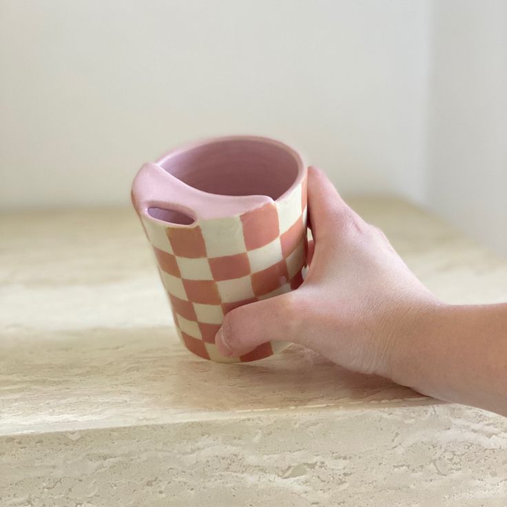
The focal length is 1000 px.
Query: how far away is the checkered cup at (224, 231) from the camera in this shot
In millimetres, please. Tell me briefly.
Result: The camera is 471 millimeters from the checkered cup at (224, 231).
Query: Not the pixel distance, the real one: how far is the checkered cup at (224, 231) from the point at (93, 388)? In millimetres, please. Tell me briefly.
Result: Somewhere around 106 millimeters.
Query: What's the z-distance of the point at (93, 388) from the camera? In millimetres, please. Tell me briefly.
Result: The point at (93, 388) sits about 499 millimeters away.
